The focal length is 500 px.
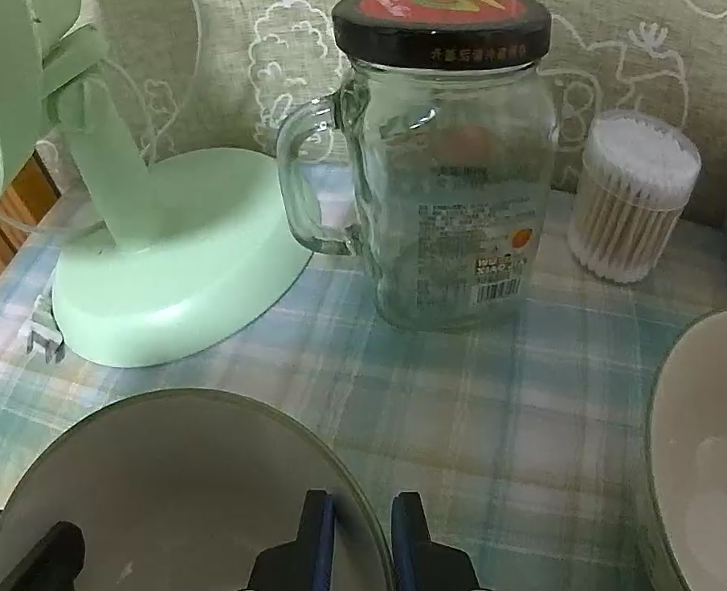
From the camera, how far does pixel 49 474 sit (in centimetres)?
12.2

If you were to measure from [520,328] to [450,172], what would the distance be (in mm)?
95

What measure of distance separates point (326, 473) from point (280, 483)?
0.059 feet

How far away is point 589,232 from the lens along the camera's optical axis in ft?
0.758

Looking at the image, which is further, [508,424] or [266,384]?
[266,384]

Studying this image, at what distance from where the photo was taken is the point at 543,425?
18.8 centimetres

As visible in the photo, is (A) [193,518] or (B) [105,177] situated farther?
(B) [105,177]

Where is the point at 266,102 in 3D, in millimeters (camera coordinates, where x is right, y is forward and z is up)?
(-62, 304, 128)

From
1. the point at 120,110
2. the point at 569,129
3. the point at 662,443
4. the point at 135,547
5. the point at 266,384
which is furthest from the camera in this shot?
the point at 120,110

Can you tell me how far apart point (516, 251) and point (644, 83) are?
14.9cm

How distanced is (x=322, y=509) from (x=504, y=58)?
12.9 centimetres

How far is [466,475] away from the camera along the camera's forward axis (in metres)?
0.178

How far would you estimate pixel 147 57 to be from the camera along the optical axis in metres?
0.287

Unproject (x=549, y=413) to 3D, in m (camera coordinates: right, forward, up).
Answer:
(0.078, 0.192, -0.047)

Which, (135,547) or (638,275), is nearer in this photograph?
(135,547)

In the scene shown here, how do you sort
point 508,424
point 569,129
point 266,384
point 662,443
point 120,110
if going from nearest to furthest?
point 662,443 → point 508,424 → point 266,384 → point 569,129 → point 120,110

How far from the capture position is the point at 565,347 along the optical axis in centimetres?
21.3

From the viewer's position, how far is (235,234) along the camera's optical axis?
253mm

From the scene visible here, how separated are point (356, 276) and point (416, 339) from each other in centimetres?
5.0

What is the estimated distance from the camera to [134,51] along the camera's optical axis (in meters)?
0.283

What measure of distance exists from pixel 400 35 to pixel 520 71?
1.50 inches

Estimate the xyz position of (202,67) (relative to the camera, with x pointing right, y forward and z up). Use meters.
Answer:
(-0.102, 0.289, 0.153)

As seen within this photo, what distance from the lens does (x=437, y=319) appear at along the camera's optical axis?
0.214 m
